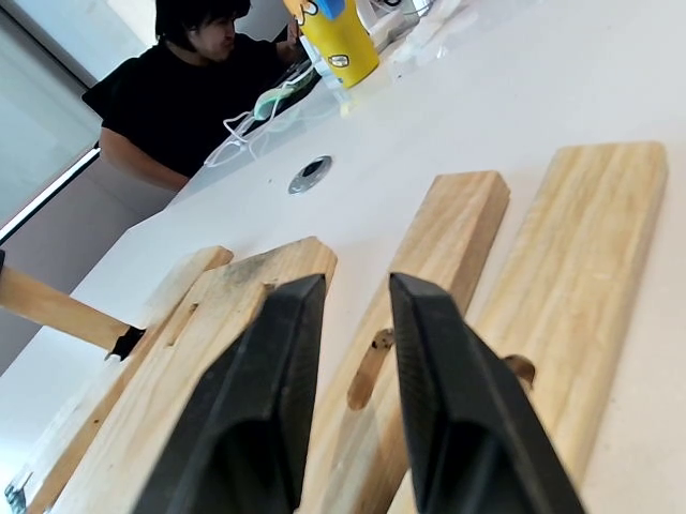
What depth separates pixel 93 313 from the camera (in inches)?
10.21

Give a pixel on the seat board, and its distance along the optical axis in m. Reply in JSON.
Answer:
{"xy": [203, 333], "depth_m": 0.207}

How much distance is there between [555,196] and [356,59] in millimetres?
453

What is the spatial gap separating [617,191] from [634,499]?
9.5 cm

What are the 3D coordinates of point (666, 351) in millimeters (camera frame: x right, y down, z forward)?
(91, 22, 92)

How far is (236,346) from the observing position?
6.8 centimetres

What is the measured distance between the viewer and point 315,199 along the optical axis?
0.300 meters

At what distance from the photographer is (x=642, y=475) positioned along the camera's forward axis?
79 millimetres

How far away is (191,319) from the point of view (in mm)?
233

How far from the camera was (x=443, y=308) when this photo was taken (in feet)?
0.250

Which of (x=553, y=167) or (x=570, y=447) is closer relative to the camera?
(x=570, y=447)

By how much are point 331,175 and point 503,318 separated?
244mm

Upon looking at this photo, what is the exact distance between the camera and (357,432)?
10.9cm

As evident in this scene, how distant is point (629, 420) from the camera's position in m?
0.087

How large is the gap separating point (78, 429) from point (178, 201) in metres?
0.602

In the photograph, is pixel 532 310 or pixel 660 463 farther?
pixel 532 310

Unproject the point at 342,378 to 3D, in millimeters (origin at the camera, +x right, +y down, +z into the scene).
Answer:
(-2, 41, 126)

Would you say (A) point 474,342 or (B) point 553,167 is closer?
(A) point 474,342
